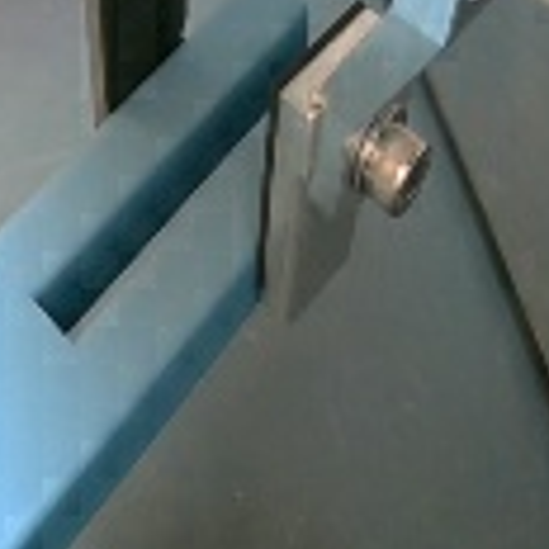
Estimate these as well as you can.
Is the point at column 44, row 2 farther from the camera than the point at column 376, row 546, or is it the other way around?
[A] the point at column 376, row 546
[B] the point at column 44, row 2
Answer: B
What is the depth value of the point at column 205, row 139?
[A] 156 mm
[B] 255 mm
[C] 95 mm
[D] 417 mm
Answer: A
Report the depth value at the point at column 305, row 201.
[A] 74 mm
[B] 125 mm
[C] 44 mm
Answer: B
